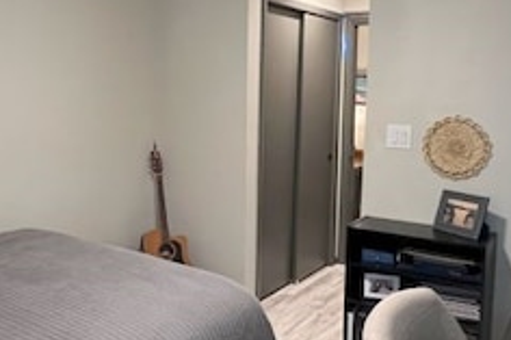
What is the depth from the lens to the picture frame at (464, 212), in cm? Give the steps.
Edges: (435, 213), (486, 224)
Actual size across the view ≈ 25.6 cm
Size in the image = √((486 - 435)² + (224 - 213)²) = 52 px
Focal length ≈ 550 px
Depth = focal length · actual size / size in the image = 550 · 25.6 / 52 = 270.8 cm
